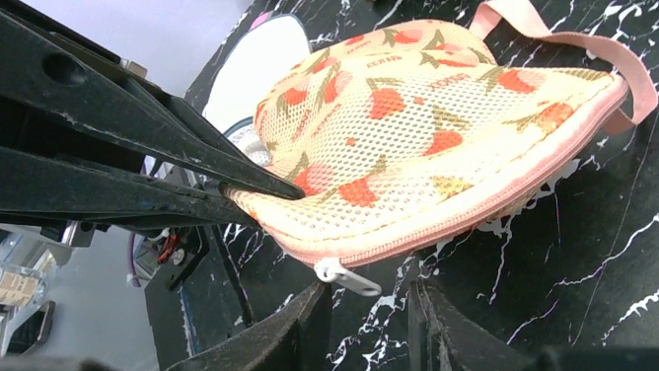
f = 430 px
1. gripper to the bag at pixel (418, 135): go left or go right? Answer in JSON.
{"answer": "right"}
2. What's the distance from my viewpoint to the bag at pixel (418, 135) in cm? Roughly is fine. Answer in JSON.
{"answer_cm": 18}
